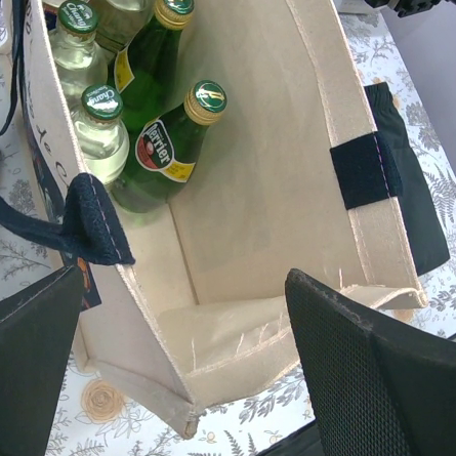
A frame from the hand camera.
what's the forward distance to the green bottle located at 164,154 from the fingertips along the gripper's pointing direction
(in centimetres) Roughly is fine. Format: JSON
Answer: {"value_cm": 17}
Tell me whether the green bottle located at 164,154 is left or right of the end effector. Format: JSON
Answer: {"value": "left"}
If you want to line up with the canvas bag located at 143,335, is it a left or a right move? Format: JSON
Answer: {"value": "left"}
